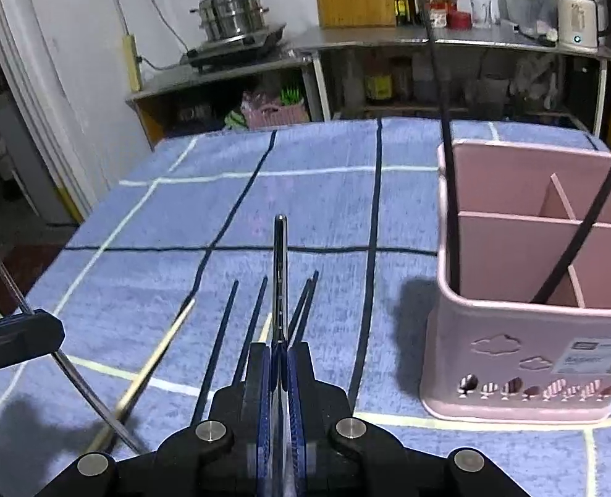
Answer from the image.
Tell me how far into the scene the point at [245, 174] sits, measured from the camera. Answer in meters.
about 0.503 meters
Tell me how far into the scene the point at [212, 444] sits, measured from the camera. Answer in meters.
about 0.070 meters
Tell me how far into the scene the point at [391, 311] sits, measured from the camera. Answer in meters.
about 0.289 meters
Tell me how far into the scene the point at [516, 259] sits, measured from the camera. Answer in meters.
about 0.180 meters
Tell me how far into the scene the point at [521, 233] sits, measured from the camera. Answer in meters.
about 0.171 meters
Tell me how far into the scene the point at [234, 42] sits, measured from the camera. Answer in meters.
about 1.171 meters
